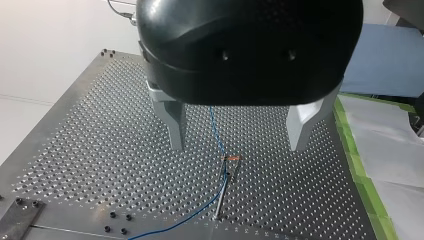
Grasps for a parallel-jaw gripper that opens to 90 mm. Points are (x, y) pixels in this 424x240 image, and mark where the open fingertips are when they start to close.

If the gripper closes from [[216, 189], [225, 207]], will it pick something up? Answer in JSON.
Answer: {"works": true}

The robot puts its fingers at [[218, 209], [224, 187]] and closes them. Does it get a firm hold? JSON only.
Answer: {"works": true}

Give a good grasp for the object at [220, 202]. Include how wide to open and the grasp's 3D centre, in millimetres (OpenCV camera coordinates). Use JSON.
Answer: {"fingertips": [[213, 197], [228, 201]], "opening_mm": 30, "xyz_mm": [11, 134, 582]}

